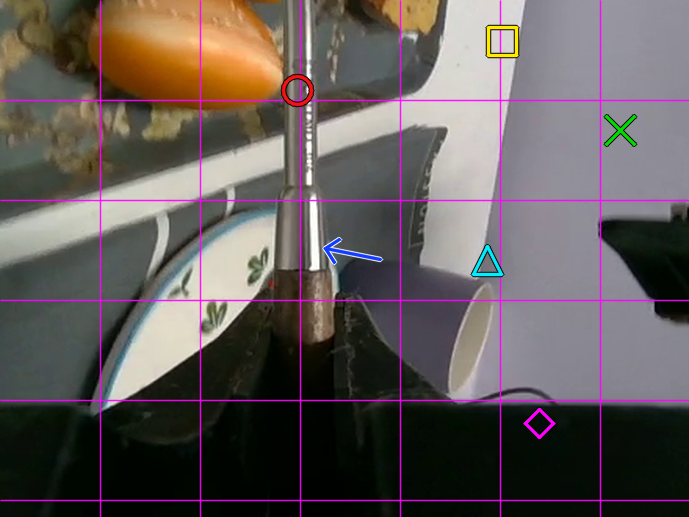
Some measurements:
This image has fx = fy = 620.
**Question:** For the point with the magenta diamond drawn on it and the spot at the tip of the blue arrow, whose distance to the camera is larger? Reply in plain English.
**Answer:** My answer is the spot at the tip of the blue arrow.

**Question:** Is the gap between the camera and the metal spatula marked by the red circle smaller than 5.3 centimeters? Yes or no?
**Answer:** No

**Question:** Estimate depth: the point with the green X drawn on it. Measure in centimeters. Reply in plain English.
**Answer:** The camera is 74.9 centimeters from the point with the green X drawn on it.

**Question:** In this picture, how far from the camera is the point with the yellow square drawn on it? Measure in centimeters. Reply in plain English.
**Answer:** Estimated at 65.1 centimeters.

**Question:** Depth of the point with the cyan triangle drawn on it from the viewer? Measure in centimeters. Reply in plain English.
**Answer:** 89.4 centimeters from the camera.

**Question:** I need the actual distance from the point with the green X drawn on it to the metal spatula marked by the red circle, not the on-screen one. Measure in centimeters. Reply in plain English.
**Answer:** That's roughly 73.3 centimeters.

